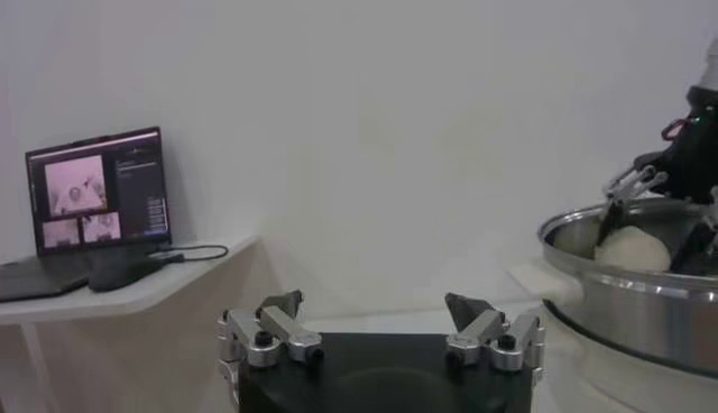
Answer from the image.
1. Which is more close to camera, pixel (571, 368) or the held baozi at pixel (634, 249)?
Pixel (571, 368).
2. Tell me the distance from the viewpoint to pixel (130, 286). Answer in centimetres. A rough figure will do.
52 centimetres.
3. Say whether pixel (424, 284) is located less than 60 centimetres from the camera that shot this.
Nope.
4. Camera distance of pixel (503, 276)? Answer in centimetres. A rough figure will do.
71 centimetres.
5. How far away from the viewer does pixel (488, 256) sit? Answer in centimetres. A rough figure will do.
71 centimetres.
6. Range to pixel (600, 129)? Answer in centimetres. A rough figure will do.
64 centimetres.
